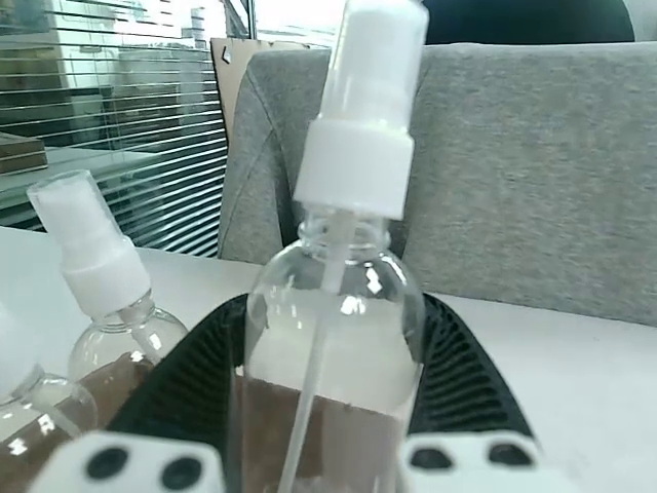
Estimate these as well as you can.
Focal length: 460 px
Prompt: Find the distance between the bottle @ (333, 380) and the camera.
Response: 108 mm

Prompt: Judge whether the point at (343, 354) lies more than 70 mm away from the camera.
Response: yes

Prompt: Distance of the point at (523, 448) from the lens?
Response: 75 mm

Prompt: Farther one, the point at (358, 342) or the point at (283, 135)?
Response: the point at (283, 135)

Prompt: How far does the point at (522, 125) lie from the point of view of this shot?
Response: 294 mm

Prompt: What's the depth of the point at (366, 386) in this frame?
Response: 110 mm

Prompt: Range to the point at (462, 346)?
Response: 105 mm

